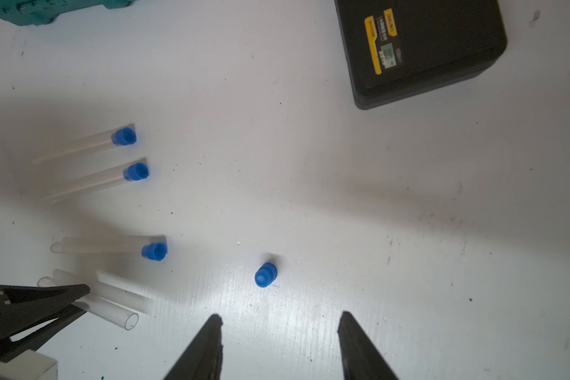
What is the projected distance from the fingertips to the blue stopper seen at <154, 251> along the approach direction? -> 0.115 m.
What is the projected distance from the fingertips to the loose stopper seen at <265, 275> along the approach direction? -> 0.078 m.
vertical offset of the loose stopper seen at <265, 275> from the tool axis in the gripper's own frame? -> Down by 0.048 m.
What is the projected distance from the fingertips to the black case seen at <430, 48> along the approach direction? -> 0.112 m.
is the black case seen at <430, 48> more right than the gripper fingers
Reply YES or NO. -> YES.
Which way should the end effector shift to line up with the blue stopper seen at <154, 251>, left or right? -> Left.
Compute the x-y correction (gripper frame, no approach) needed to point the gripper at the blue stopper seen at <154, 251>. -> Left by 0.121 m; down by 0.056 m.
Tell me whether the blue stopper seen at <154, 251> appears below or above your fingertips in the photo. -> Above.
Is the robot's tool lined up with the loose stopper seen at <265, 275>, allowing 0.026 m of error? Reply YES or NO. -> NO.
